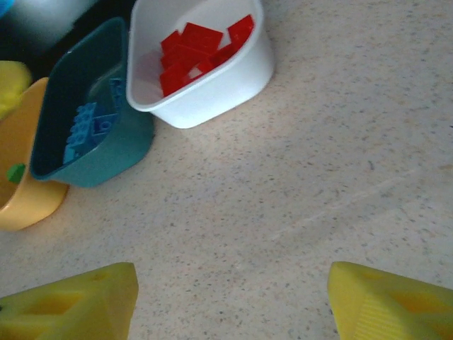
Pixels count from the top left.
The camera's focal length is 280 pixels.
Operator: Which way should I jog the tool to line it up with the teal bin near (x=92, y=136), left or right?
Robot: left
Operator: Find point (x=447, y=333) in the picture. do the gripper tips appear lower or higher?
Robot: higher
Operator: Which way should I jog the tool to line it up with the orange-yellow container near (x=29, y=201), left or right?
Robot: left
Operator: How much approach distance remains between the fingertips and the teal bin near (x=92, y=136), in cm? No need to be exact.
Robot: 25
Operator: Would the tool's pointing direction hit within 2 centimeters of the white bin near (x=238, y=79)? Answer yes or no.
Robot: no
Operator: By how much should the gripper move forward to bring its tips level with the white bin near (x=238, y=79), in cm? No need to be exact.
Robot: 20
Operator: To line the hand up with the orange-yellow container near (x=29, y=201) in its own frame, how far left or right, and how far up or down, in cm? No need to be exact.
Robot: left 26, down 12
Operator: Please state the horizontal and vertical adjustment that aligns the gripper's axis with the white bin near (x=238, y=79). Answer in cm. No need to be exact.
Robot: right 1, up 4
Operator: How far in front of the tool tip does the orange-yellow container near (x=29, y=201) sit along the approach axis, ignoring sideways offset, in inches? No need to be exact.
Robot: 9
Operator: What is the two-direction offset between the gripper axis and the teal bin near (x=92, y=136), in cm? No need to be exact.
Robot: left 17, down 4
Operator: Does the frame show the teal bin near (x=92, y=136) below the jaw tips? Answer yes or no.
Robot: no
